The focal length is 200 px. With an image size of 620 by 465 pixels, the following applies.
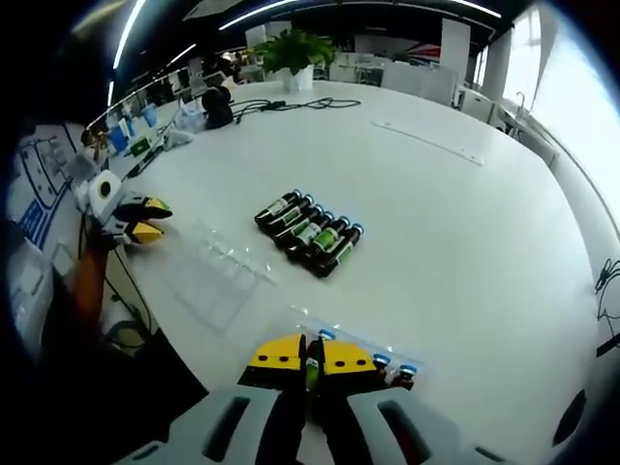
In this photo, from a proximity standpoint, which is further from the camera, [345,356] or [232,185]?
[232,185]

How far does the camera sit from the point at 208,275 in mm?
206

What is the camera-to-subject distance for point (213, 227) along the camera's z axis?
0.825 ft

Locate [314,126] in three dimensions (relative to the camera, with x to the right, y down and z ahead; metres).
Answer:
(-0.012, -0.270, 0.441)

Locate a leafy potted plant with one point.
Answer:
[294,50]

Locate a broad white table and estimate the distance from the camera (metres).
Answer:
(466, 242), 0.217 metres

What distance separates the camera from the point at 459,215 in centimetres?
24.6

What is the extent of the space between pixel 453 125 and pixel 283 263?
0.694m

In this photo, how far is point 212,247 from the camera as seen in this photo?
23.0cm

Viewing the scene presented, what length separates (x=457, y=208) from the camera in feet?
0.834

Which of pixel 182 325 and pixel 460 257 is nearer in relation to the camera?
pixel 182 325

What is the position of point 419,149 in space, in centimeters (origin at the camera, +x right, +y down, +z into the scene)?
(21.1, -18.5, 36.3)

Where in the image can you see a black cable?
(284, 107)

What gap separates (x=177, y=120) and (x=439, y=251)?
0.888 m

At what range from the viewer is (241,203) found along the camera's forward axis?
0.276m

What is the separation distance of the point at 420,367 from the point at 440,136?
0.527 metres

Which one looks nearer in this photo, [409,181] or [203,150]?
[409,181]

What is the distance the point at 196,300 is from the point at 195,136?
56.7 cm

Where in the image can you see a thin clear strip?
(426,143)

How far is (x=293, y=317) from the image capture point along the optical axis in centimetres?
17.7

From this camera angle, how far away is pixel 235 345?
0.523 feet
